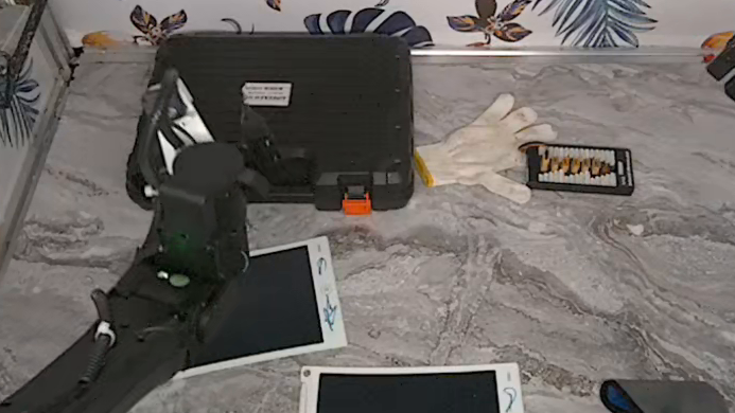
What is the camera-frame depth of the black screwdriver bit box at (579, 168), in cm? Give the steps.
Opposite edges: (523, 165), (635, 172)
True size ≈ 15.2 cm
Size in the image = √((635 - 523)² + (172 - 165)²) = 112 px
Focal length ≈ 790 px
Depth = focal length · true size / size in the image = 790 · 15.2 / 112 = 107.2 cm
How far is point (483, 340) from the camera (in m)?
0.943
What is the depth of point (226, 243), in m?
0.659
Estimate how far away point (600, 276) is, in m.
0.998
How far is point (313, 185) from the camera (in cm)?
100.8
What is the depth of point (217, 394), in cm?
90.7
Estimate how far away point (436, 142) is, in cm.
113.1
